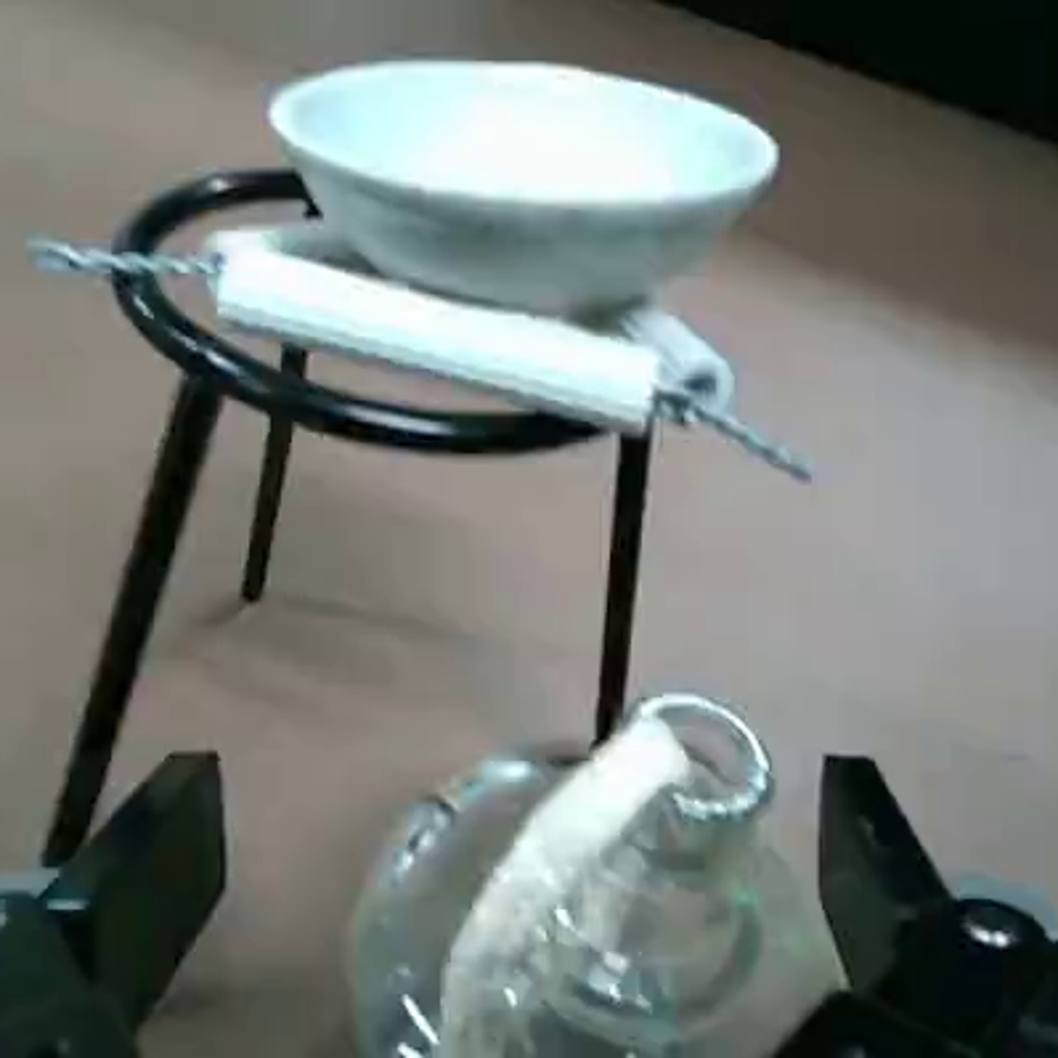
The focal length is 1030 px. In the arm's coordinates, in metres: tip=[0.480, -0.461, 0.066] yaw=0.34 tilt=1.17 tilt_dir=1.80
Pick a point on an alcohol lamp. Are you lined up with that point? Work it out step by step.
Alcohol lamp: at (595, 929)
Going straight down, the gripper lands at: (528, 769)
Gap right in the image ~ 0.009 m
Gap up in the image ~ -0.028 m
Image right, in the arm's axes = (cos(yaw), sin(yaw)) = (cos(0.34), sin(0.34)) = (0.943, 0.333)
Image up, in the arm's axes = (-sin(yaw), cos(yaw)) = (-0.333, 0.943)
Move = gap right * image right + gap up * image up = 0.009 * (0.943, 0.333) + (-0.028) * (-0.333, 0.943) = (0.018, -0.023) m
Goal = tip + move = (0.480, -0.461) + (0.018, -0.023) = (0.498, -0.484) m
Distance to move = sqrt(0.018**2 + (-0.023)**2) = 0.029 m
Lined up (within 0.02 m)? 0.029 >= 0.02, so no
